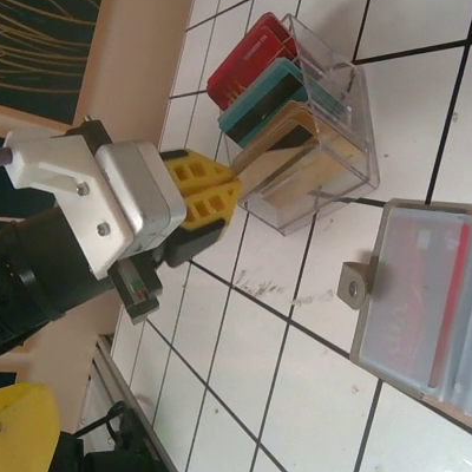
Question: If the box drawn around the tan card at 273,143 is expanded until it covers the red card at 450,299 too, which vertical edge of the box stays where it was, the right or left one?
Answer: left

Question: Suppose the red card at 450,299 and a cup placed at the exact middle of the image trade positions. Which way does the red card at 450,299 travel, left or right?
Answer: left

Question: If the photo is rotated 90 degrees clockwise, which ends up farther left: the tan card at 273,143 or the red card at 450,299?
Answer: the red card

